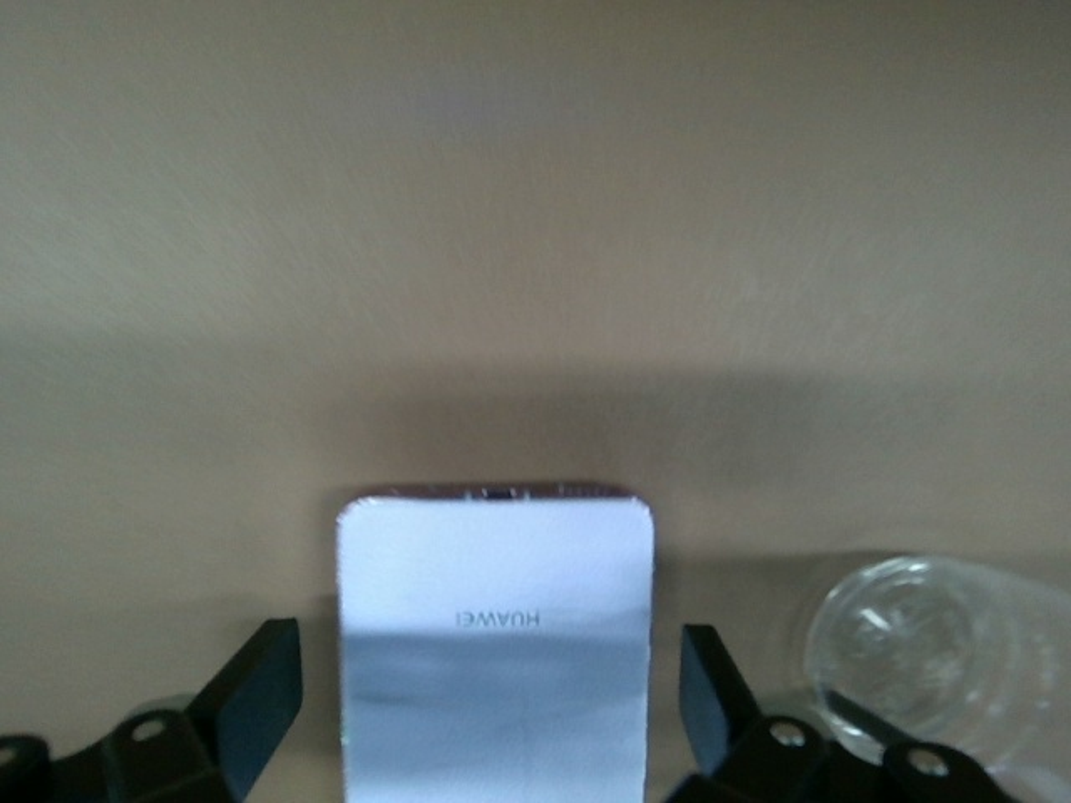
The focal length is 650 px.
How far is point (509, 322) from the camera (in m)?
0.17
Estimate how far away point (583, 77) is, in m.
0.16
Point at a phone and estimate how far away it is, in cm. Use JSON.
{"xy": [496, 601], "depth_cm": 15.4}
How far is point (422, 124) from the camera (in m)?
0.16
